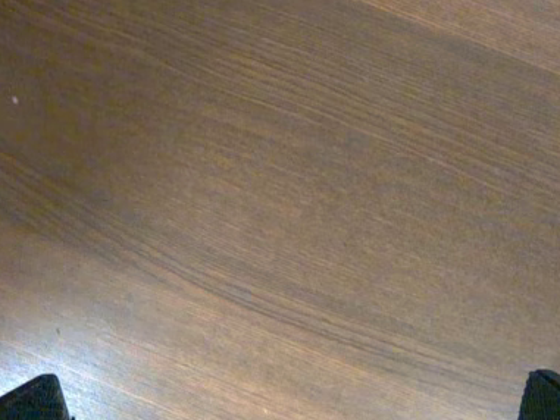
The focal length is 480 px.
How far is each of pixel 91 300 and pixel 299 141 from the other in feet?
0.729

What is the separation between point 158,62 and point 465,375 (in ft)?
1.194

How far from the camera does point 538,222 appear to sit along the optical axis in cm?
37.3

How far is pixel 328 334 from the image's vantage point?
390 mm

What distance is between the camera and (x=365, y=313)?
0.387 m

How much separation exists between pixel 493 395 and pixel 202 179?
298mm

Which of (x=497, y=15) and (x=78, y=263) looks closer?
(x=497, y=15)

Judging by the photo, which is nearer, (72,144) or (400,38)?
(400,38)

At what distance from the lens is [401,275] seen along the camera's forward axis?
15.13 inches

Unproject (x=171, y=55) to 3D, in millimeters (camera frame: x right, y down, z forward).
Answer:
(-91, -130, 410)

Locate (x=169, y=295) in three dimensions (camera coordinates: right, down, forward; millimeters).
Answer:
(-93, 73, 405)

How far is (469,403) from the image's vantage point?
376 mm

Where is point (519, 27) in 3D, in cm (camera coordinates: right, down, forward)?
(19.3, -14.7, 37.9)

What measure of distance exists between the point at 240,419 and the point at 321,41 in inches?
12.66

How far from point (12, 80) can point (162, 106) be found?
5.33 inches

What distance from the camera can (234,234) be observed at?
0.400m

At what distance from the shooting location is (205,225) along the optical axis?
0.403 metres

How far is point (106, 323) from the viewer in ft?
1.347

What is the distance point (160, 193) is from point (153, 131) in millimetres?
52

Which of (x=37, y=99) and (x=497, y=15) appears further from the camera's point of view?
(x=37, y=99)

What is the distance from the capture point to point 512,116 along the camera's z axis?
0.378 m
